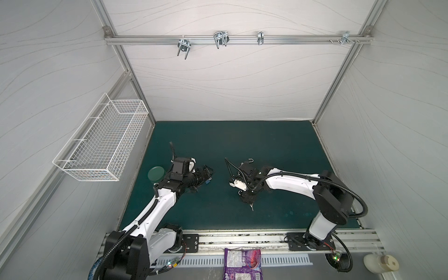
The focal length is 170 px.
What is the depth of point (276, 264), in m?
0.71
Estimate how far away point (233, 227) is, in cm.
79.8
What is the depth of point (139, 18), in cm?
77.9
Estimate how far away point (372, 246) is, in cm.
74.7
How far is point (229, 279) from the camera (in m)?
0.65
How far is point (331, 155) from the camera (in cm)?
112.0
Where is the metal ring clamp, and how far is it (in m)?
(260, 40), 0.799 m
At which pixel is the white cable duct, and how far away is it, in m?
(163, 263), 0.707 m
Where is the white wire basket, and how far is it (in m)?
(101, 149), 0.696 m
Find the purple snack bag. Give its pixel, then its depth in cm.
(239, 264), 68.6 cm
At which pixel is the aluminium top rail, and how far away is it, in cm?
(109, 40), 78.2 cm
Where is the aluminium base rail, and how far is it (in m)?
(214, 241), 0.765 m
